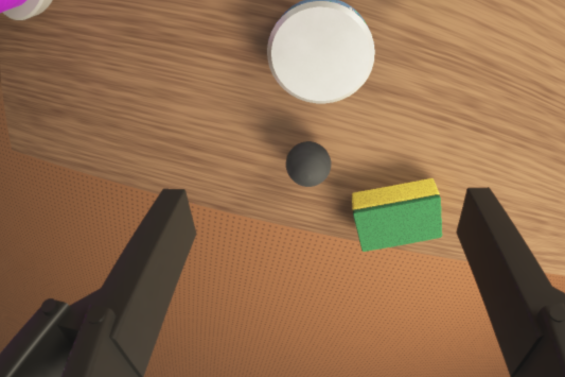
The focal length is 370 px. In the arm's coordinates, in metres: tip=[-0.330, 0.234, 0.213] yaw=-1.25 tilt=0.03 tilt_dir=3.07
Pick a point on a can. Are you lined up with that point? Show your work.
Can: at (320, 50)
Going straight down, the gripper lands at: (328, 56)
Gap right in the image ~ -0.007 m
Gap up in the image ~ 0.004 m
Image right, in the arm's axes = (cos(yaw), sin(yaw)) = (cos(-1.25), sin(-1.25)) = (0.315, -0.949)
Image up, in the arm's axes = (-sin(yaw), cos(yaw)) = (0.949, 0.315)
Move = gap right * image right + gap up * image up = -0.007 * (0.315, -0.949) + 0.004 * (0.949, 0.315) = (0.002, 0.008) m
Target = tip + move = (-0.330, 0.234) + (0.002, 0.008) = (-0.328, 0.242) m
Length of the move = sqrt(0.002**2 + 0.008**2) = 0.008 m
Lined up (within 0.02 m)? 0.008 < 0.02, so yes
